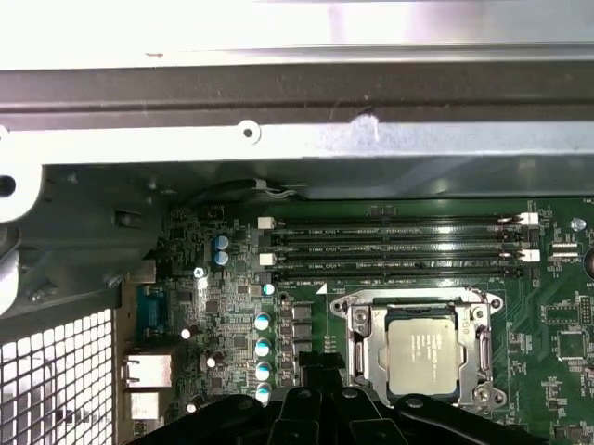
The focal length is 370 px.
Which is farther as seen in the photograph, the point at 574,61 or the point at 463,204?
the point at 463,204

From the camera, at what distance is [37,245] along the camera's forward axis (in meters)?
0.094

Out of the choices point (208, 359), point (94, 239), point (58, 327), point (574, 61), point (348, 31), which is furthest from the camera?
point (348, 31)

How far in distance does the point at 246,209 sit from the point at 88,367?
113 millimetres

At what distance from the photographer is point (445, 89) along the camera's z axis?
2.79 inches

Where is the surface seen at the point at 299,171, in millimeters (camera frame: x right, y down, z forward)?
(1, -24, 156)

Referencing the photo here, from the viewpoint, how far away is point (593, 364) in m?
0.216

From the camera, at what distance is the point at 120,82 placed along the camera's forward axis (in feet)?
0.233

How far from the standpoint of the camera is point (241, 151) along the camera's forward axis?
72 millimetres

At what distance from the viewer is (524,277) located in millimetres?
218

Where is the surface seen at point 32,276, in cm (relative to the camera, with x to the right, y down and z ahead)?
(-7.1, 1.3, 9.7)

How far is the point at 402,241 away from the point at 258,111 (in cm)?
16.5

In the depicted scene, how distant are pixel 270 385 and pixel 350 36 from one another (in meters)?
0.231

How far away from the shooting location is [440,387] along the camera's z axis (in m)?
0.208

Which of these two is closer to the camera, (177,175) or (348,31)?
(177,175)

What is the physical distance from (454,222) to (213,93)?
0.606 ft

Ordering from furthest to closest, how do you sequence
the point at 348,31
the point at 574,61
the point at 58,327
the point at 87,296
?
the point at 348,31
the point at 87,296
the point at 58,327
the point at 574,61

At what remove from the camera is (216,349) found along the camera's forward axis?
0.217 metres

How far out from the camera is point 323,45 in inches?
9.76

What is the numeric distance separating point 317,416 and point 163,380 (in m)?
0.121

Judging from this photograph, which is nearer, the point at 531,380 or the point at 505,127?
the point at 505,127

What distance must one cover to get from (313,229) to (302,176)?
0.189 ft

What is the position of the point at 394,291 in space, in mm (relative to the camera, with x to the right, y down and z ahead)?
(58, 38, 217)
